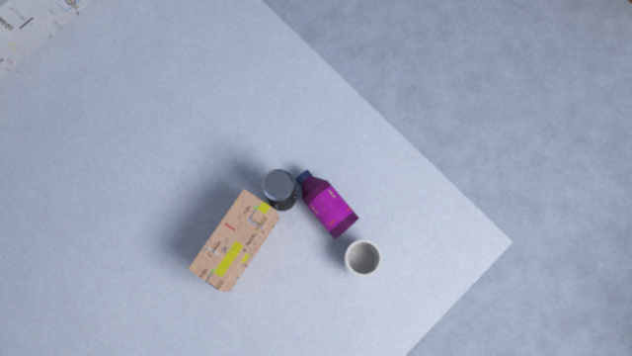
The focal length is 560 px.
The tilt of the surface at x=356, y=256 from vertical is 90°.
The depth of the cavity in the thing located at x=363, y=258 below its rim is 6 centimeters.
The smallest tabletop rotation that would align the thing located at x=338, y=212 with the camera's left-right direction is 50°.
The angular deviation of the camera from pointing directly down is 11°.
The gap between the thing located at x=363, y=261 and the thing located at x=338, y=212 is 3 centimeters.
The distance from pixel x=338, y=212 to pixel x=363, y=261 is 11 centimeters.
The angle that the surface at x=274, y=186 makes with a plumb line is 90°.
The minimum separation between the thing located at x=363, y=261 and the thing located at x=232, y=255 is 13 centimeters.
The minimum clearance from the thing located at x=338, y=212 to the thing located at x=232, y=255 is 5 centimeters.
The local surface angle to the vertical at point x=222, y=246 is 90°.
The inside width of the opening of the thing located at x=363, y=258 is 5 centimeters.
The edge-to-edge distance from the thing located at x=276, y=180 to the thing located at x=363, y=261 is 13 centimeters.
